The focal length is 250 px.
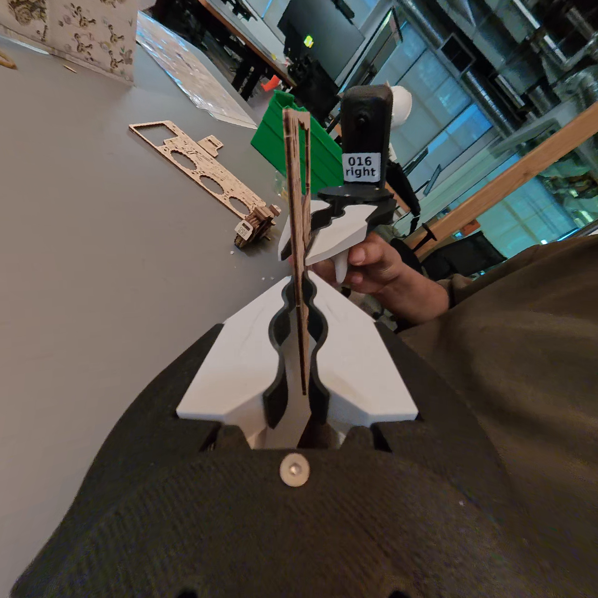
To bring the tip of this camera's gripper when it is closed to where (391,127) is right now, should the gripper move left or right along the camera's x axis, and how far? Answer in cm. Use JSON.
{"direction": "right", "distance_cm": 57.8}

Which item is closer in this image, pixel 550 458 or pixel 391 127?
pixel 550 458

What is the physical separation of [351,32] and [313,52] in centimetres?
74.4

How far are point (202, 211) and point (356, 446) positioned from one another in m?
0.288

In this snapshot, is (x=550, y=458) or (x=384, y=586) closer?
(x=384, y=586)

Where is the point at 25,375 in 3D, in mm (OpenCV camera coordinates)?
(-128, 36, 117)

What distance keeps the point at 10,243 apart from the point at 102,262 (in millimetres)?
42

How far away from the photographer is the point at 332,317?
0.098m

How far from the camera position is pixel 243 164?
43.2 centimetres

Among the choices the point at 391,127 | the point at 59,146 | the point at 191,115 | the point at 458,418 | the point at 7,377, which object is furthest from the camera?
the point at 391,127

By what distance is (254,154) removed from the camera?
0.498 metres

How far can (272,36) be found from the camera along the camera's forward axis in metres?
4.982

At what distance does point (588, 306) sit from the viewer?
8.59 inches

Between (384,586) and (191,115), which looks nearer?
(384,586)

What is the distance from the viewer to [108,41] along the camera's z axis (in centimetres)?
29.1

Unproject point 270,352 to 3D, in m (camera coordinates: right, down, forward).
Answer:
(-0.009, 0.018, 0.082)

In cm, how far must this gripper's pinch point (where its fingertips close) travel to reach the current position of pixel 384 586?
12.9

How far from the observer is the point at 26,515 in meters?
0.097

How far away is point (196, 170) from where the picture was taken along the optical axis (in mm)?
317

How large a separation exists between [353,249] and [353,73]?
125.6cm

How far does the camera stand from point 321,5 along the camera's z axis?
462.4 cm

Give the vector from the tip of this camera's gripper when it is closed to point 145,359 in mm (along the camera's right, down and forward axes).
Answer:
(-95, 52, 3)

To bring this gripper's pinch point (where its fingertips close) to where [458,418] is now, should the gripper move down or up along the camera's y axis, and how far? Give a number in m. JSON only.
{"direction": "down", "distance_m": 0.045}

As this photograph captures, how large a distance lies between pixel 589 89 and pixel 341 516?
4489 mm

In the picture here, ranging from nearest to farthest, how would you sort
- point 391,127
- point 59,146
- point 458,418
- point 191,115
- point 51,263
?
point 458,418, point 51,263, point 59,146, point 191,115, point 391,127

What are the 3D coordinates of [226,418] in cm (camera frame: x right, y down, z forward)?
(-1.8, 3.0, 6.4)

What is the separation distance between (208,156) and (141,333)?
30.2cm
